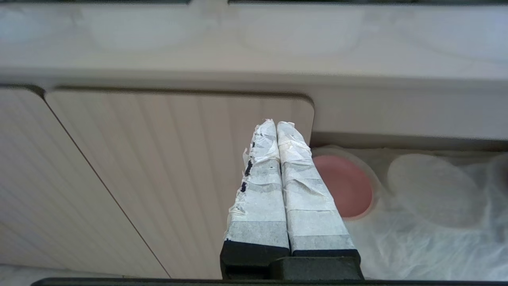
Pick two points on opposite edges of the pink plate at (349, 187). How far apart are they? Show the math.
True size ≈ 18.8 cm
Edges: (333, 155), (364, 215)
Size in pixels = √((364 - 333)² + (215 - 155)²) = 68 px
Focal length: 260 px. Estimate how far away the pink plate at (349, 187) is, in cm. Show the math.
Depth = focal length · true size / size in pixels = 260 · 18.8 / 68 = 71.9 cm
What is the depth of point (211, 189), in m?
0.510
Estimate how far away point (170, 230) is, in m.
0.659
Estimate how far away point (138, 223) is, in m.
0.654
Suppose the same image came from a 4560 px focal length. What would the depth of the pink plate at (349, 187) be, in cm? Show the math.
Depth = focal length · true size / size in pixels = 4560 · 18.8 / 68 = 1260.7 cm
